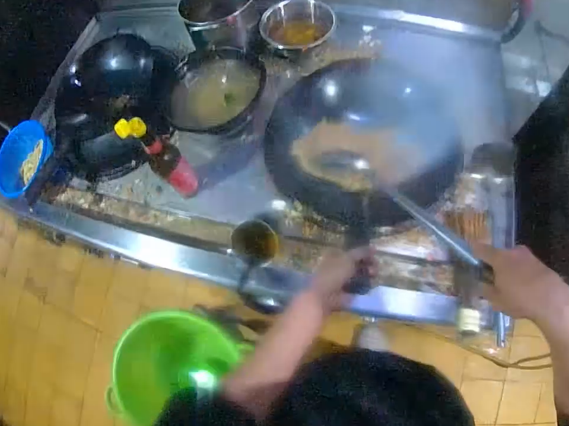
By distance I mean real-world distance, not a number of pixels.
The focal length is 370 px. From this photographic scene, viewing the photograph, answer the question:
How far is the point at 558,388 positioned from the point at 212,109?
2.922 ft

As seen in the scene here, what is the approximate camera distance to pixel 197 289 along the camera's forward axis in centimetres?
140.3

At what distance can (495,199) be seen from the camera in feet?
2.454

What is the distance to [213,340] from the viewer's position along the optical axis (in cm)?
83.3

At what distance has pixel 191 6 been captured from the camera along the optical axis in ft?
2.922

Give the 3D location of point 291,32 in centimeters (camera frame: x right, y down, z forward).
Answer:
(1.3, -48.5, 90.0)

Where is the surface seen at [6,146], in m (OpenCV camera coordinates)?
(-0.840, -0.173, 0.845)

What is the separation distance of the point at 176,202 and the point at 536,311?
0.777 m

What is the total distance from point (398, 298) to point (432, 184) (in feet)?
0.861

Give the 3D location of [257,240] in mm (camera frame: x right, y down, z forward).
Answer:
(-53, 54, 716)

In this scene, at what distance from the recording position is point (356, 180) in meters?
0.680

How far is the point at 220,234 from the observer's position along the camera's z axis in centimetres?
84.1

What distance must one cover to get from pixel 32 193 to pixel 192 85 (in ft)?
1.784

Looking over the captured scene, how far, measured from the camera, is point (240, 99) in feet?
2.899

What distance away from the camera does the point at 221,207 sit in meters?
0.835

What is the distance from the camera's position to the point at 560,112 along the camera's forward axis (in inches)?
28.42
